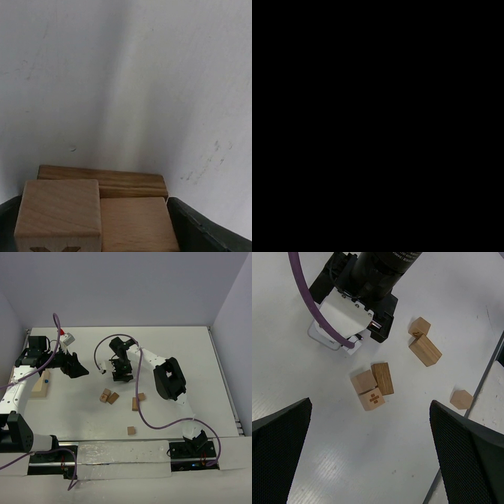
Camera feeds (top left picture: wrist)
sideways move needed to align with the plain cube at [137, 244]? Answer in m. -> That's 0.018 m to the right.
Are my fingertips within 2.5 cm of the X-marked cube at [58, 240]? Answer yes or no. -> No.
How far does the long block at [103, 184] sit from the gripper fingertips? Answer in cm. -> About 2.0 cm from the long block at [103, 184].
